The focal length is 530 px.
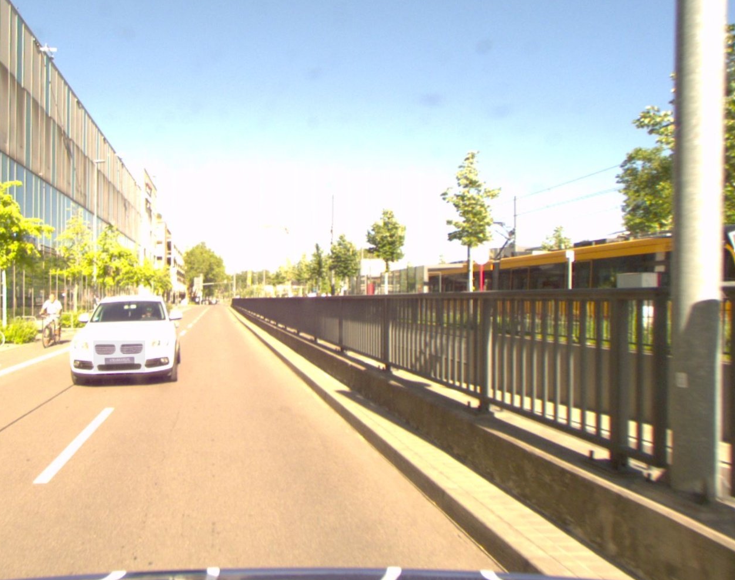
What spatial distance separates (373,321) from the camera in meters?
7.59

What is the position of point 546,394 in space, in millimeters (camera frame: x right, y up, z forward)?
(1085, -688, 3973)

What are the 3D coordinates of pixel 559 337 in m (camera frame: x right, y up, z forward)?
(1.13, -0.30, 3.86)

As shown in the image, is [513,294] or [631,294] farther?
[513,294]

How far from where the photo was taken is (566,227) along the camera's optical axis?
45242mm

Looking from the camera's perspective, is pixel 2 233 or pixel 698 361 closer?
pixel 698 361

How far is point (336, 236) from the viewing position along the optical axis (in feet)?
133

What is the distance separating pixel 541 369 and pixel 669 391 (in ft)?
3.17

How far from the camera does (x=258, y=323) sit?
2529 cm

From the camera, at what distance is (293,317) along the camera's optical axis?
1501 cm

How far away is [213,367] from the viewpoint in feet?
39.8

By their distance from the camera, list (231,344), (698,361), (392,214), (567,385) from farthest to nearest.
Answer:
1. (392,214)
2. (231,344)
3. (567,385)
4. (698,361)

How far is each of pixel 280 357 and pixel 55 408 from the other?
6.42m

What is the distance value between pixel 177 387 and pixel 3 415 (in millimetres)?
3179

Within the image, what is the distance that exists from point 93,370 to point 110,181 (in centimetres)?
4894

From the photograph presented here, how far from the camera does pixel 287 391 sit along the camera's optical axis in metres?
9.31

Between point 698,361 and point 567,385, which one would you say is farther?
point 567,385

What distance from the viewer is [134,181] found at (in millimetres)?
65065

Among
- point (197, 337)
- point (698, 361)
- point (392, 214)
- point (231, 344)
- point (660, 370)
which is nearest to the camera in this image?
point (698, 361)

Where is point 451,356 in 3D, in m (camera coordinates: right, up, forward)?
(0.69, -0.61, 5.31)

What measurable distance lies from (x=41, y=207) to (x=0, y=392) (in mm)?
25936

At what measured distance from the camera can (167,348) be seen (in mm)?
8756

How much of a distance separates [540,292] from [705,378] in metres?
24.8
